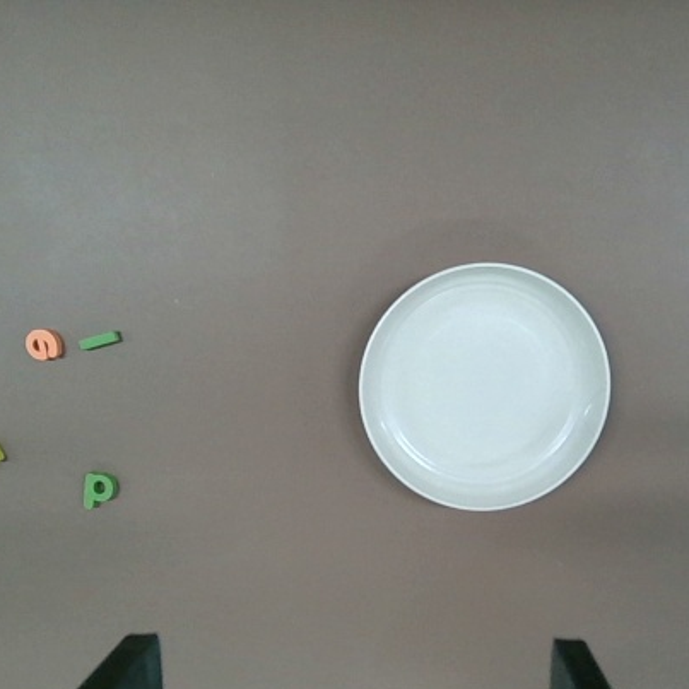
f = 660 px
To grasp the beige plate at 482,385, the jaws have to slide right.
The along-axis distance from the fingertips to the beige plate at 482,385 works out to 383 mm.
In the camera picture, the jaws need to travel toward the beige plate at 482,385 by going up.
